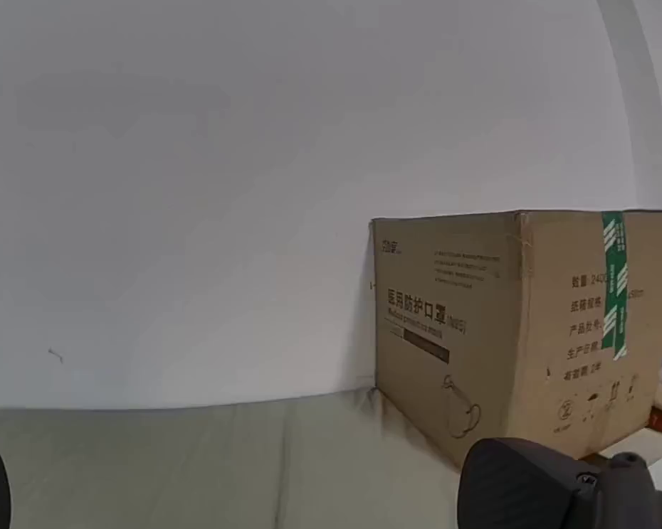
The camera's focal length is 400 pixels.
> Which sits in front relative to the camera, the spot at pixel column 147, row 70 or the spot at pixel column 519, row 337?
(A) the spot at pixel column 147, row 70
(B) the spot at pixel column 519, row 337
(B)
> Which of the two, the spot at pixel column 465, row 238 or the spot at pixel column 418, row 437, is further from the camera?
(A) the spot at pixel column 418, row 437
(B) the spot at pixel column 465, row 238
(A)
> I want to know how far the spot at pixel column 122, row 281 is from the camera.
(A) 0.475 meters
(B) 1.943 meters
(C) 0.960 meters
(C)
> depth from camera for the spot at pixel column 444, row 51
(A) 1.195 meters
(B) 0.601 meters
(A)
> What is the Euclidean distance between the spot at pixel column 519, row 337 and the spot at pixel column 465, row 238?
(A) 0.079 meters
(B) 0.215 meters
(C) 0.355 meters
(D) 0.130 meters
(B)
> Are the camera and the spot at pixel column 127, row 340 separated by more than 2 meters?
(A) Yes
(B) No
(B)
